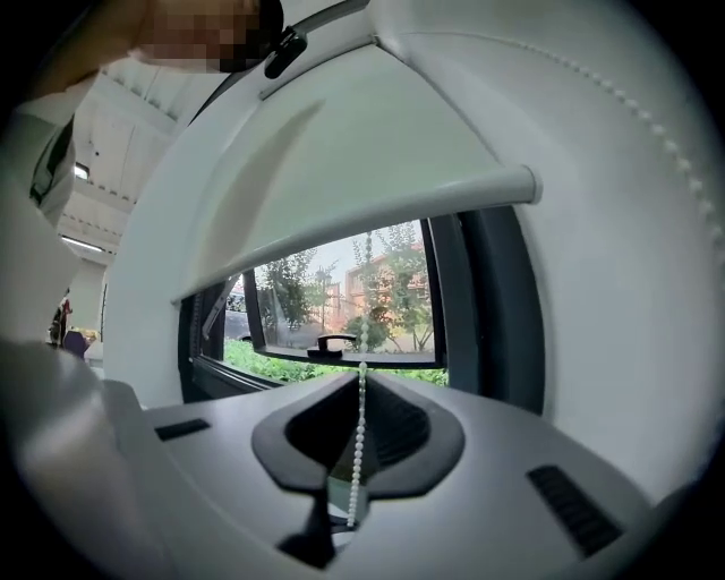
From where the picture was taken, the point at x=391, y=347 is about 0.410 m away.
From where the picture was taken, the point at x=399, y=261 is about 0.403 m away.
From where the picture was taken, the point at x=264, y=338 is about 0.587 m away.
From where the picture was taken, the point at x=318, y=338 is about 0.484 m away.
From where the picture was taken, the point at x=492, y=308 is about 0.140 m away.
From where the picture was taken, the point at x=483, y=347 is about 0.144 m away.
